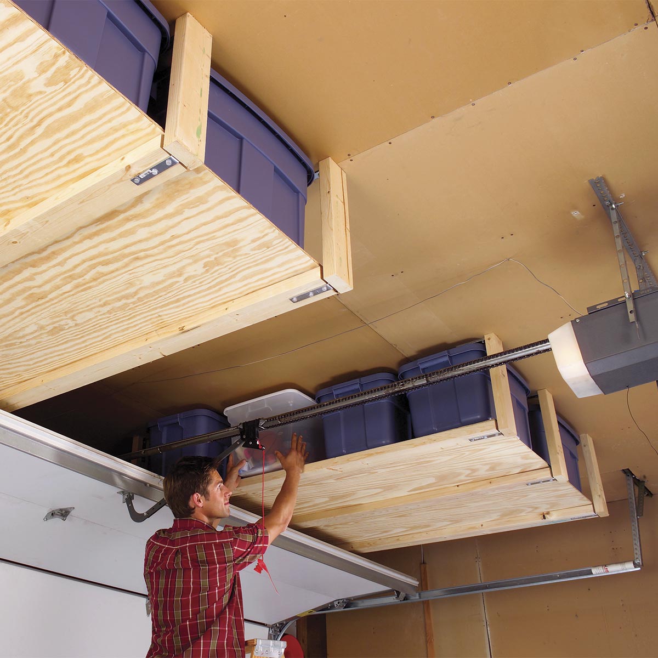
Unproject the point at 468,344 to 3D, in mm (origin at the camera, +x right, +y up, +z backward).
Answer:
(576, -62, -2754)

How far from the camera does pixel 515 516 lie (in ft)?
11.2

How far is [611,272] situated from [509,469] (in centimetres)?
94

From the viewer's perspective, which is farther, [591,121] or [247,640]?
[247,640]

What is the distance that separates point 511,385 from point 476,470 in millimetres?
400

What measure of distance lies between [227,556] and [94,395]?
1.45 metres

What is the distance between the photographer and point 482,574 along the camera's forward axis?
4.46m

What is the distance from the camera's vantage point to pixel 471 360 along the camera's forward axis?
237 centimetres

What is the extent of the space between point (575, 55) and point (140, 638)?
300 centimetres

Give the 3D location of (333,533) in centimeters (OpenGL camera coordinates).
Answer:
(2, -110, -359)

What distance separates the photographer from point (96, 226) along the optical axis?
168cm

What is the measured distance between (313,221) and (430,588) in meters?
3.25

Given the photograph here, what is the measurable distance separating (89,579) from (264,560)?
779 mm

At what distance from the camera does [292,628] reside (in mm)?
4777

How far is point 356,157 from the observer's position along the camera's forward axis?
6.70 feet

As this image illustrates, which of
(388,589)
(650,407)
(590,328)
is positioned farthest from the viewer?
(388,589)

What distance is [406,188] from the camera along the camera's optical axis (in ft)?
6.97

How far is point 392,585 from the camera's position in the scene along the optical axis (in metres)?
3.93

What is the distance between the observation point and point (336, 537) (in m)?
3.65

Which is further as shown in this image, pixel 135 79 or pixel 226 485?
pixel 226 485

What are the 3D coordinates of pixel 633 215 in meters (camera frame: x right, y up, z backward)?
(1.00, 0.37, -2.20)

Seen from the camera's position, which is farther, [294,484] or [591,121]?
[294,484]

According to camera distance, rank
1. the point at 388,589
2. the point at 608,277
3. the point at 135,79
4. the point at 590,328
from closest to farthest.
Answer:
the point at 135,79
the point at 590,328
the point at 608,277
the point at 388,589
